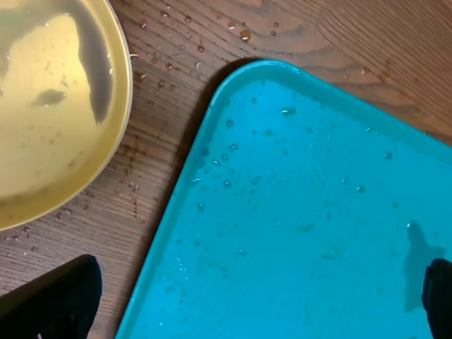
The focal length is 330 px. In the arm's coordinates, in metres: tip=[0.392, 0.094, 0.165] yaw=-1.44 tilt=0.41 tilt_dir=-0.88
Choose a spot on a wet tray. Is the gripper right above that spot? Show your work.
Wet tray: pixel (324, 199)
Where the gripper would land: (181, 147)
Gap right in the picture ≈ 0.126 m
Gap up in the picture ≈ -0.057 m
Picture right, in the arm's axes = (cos(yaw), sin(yaw)) = (cos(-1.44), sin(-1.44)) = (0.130, -0.991)
Picture up, in the arm's axes = (-sin(yaw), cos(yaw)) = (0.991, 0.130)
Move = gap right × picture right + gap up × picture up = 0.126 × (0.130, -0.991) + (-0.057) × (0.991, 0.130) = (-0.040, -0.132) m
New position = tip + move = (0.392, 0.094) + (-0.040, -0.132) = (0.352, -0.038) m
Distance to move = √((-0.040)² + (-0.132)²) = 0.138 m
Lined up (within 0.02 m)? 0.138 ≥ 0.02, so no
